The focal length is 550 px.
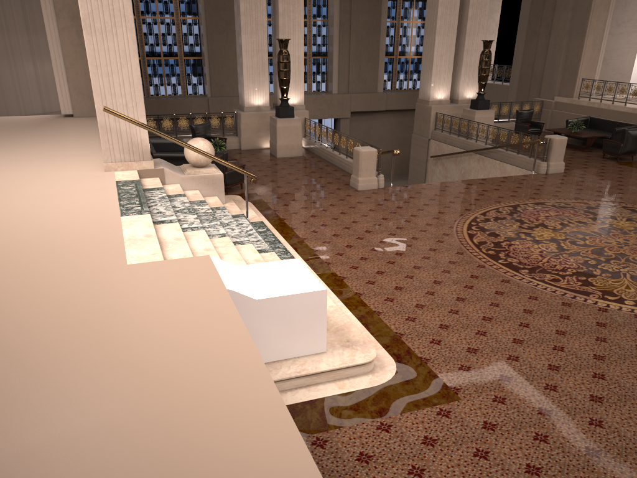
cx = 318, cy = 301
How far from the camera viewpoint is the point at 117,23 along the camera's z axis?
25.3 ft

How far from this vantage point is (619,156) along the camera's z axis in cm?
1402

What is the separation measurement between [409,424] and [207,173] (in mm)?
6073

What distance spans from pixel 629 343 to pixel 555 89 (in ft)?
49.9

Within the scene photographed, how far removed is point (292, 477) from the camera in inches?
105

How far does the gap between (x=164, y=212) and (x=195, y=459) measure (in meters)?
4.88

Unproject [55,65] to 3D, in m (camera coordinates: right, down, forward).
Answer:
(-6.30, -5.68, 13.15)

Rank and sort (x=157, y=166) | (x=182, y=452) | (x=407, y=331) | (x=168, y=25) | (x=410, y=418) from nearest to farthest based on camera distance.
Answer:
(x=182, y=452)
(x=410, y=418)
(x=407, y=331)
(x=157, y=166)
(x=168, y=25)

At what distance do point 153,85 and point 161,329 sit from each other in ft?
63.3

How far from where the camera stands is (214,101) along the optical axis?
67.9ft

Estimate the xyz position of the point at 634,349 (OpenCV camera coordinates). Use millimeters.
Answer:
(3272, 492, 5680)

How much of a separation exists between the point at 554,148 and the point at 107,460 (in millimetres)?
12610

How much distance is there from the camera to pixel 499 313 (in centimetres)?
639

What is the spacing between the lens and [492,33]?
21693 millimetres

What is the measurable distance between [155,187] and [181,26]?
14874 mm

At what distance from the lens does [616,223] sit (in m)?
9.51

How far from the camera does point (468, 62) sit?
16721mm

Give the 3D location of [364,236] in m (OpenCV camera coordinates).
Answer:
(0.74, -1.04, 8.77)

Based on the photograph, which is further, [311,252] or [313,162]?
[313,162]

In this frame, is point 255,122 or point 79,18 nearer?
point 79,18

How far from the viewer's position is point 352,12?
21.4m

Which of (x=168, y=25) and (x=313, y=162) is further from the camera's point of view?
(x=168, y=25)

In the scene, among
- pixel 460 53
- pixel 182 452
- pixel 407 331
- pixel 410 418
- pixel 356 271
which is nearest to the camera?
pixel 182 452
